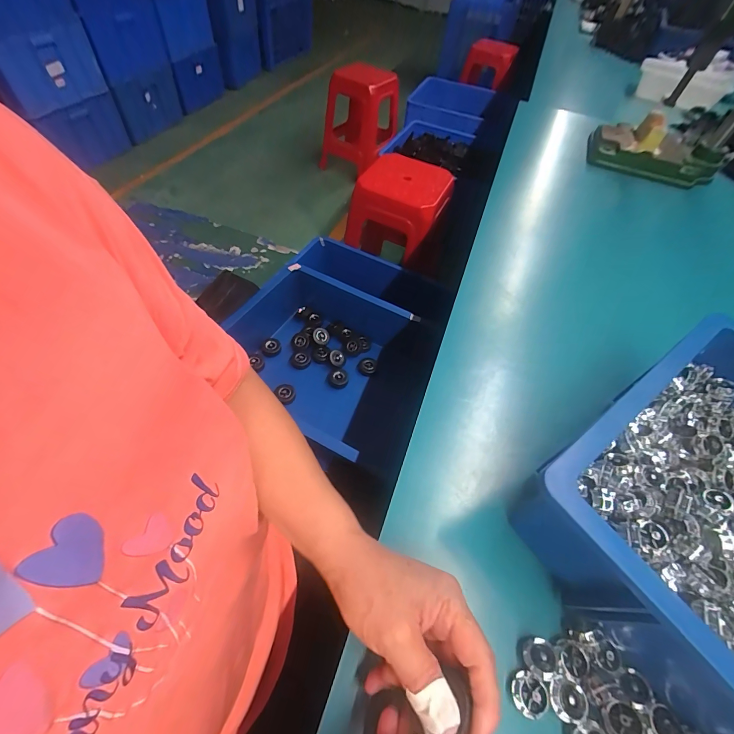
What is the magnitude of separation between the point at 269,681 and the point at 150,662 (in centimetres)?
26.3

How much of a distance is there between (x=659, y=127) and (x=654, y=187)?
0.412 feet

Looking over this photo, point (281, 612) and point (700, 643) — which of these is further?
point (281, 612)

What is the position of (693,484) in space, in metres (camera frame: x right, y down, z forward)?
(0.323, 0.116, 0.347)

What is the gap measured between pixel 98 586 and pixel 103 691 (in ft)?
0.16

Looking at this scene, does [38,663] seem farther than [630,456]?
No

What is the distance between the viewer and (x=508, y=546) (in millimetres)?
315

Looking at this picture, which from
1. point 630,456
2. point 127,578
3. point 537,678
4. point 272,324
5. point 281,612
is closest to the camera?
point 127,578

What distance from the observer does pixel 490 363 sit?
0.43 metres

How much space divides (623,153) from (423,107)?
160.9 centimetres

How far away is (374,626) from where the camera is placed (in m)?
0.21

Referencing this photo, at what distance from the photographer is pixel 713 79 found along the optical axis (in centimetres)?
146.2

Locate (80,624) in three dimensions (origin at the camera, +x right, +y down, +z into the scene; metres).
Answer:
(-0.118, 0.106, 0.144)

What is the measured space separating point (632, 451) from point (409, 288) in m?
0.91

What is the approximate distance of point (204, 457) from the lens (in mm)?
207

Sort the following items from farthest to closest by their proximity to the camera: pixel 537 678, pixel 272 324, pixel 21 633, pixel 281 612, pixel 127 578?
pixel 272 324, pixel 281 612, pixel 537 678, pixel 127 578, pixel 21 633

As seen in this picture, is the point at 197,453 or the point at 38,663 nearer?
the point at 38,663

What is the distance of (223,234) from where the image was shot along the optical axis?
1733mm

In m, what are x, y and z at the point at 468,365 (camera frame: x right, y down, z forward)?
(0.123, -0.002, 0.429)

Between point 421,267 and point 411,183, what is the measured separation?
472 mm

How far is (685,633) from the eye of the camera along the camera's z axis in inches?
7.88

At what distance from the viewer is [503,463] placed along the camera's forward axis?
1.167ft

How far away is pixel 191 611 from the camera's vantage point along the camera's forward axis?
203mm
